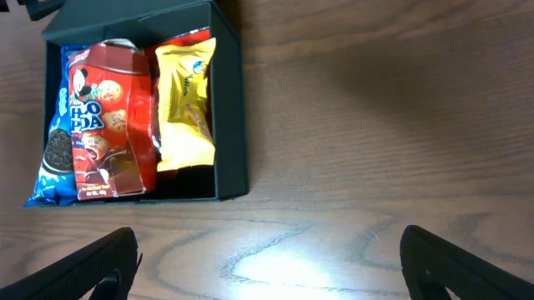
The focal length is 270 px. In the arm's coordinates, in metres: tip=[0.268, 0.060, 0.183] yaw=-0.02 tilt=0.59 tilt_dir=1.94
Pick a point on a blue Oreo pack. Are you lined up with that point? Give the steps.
Blue Oreo pack: pixel (54, 190)
Going straight down, the gripper lands at: (311, 203)
Error right in the picture ≈ -0.230 m
Error up in the picture ≈ 0.012 m
Picture right, in the arm's axes = (cos(yaw), sin(yaw)) = (cos(-0.02), sin(-0.02)) = (1.000, -0.020)
Picture up, in the arm's axes = (-sin(yaw), cos(yaw)) = (0.020, 1.000)
Move = error right × picture right + error up × picture up = -0.230 × (1.000, -0.020) + 0.012 × (0.020, 1.000) = (-0.230, 0.017) m
Goal = tip + move = (0.268, 0.060) + (-0.230, 0.017) = (0.038, 0.077) m
Distance to move = √((-0.230)² + 0.017²) = 0.231 m
Lined up (within 0.02 m)? 0.231 ≥ 0.02, so no
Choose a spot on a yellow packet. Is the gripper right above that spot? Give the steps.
Yellow packet: pixel (188, 148)
Going straight down, the gripper lands at: (311, 203)
Error right in the picture ≈ -0.093 m
Error up in the picture ≈ 0.049 m
Picture right, in the arm's axes = (cos(yaw), sin(yaw)) = (cos(-0.02), sin(-0.02)) = (1.000, -0.020)
Picture up, in the arm's axes = (-sin(yaw), cos(yaw)) = (0.020, 1.000)
Move = error right × picture right + error up × picture up = -0.093 × (1.000, -0.020) + 0.049 × (0.020, 1.000) = (-0.092, 0.051) m
Goal = tip + move = (0.268, 0.060) + (-0.092, 0.051) = (0.176, 0.111) m
Distance to move = √((-0.092)² + 0.051²) = 0.105 m
Lined up (within 0.02 m)? 0.105 ≥ 0.02, so no
